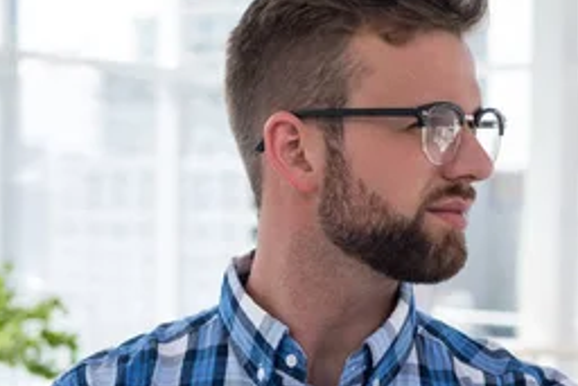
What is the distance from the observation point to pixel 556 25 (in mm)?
5741

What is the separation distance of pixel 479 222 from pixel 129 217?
1850 mm

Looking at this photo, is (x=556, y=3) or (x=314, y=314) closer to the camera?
(x=314, y=314)

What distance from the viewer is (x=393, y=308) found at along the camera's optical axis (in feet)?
4.22

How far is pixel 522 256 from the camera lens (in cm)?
618

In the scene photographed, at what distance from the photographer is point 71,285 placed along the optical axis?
603 cm

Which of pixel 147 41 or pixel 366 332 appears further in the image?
pixel 147 41

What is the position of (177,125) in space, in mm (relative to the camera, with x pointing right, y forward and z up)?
(-625, 6692, 377)

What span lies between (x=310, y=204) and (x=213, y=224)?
567 centimetres

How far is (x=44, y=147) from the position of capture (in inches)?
230

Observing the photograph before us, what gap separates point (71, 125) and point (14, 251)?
71 cm

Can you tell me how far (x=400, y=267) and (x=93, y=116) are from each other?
16.6 feet

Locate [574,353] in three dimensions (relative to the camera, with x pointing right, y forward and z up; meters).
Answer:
(1.18, 5.02, -0.67)

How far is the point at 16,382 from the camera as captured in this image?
5662mm

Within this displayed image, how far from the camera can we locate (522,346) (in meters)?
5.29

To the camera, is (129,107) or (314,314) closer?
(314,314)

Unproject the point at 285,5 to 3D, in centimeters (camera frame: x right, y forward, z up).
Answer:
(0, 127, 20)

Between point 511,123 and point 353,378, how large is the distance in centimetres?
512

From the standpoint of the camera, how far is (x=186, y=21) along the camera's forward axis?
6.74 meters

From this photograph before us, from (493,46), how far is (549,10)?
486 millimetres

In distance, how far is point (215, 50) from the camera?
676cm
